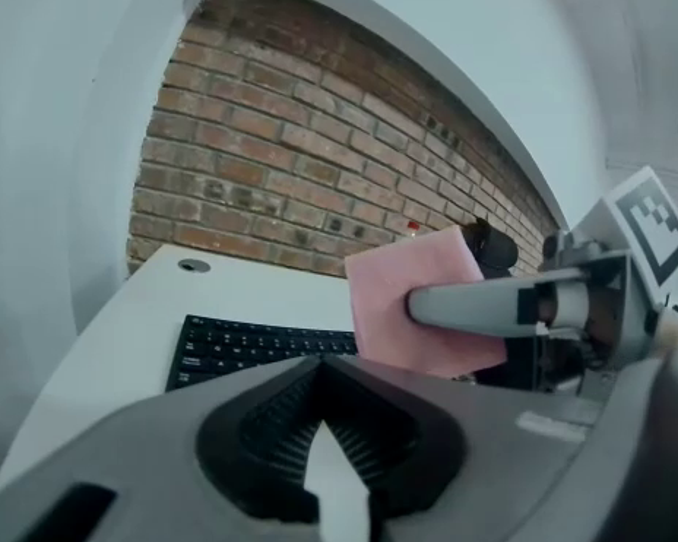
[request] Which is closest to the camera between the spot at pixel (178, 162) and the spot at pixel (442, 249)?
[reply] The spot at pixel (442, 249).
[request] checking depth order, the spot at pixel (370, 247) or the spot at pixel (254, 263) nearer the camera?
[reply] The spot at pixel (254, 263).
[request] distance camera the spot at pixel (209, 154)
[reply] 403 mm.
[request] camera to the spot at pixel (181, 199) distance pls
[reply] 413 mm.
[request] depth from camera for the spot at pixel (177, 146)
[reply] 367 mm.
